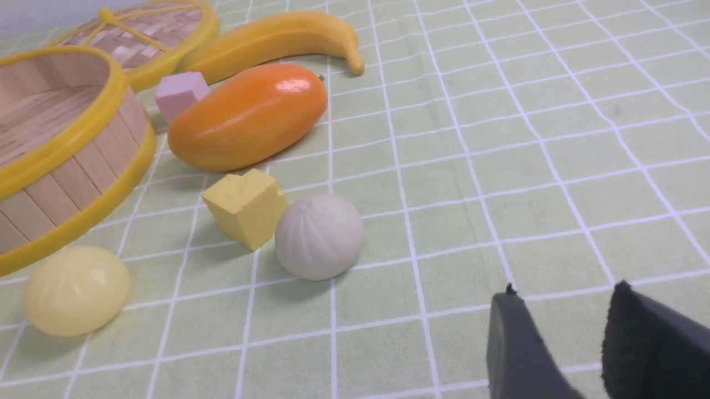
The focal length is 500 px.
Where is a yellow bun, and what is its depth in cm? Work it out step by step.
Position in the image: (77, 287)
Endpoints: (77, 246), (77, 335)
Span in pixels = 335 - 246 = 89 px
Physical span ≈ 5.1 cm
Distance = focal length × physical span / span in pixels = 500 × 5.1 / 89 = 28.7 cm
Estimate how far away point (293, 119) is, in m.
0.37
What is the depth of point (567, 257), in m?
0.27
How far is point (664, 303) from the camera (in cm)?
24.3
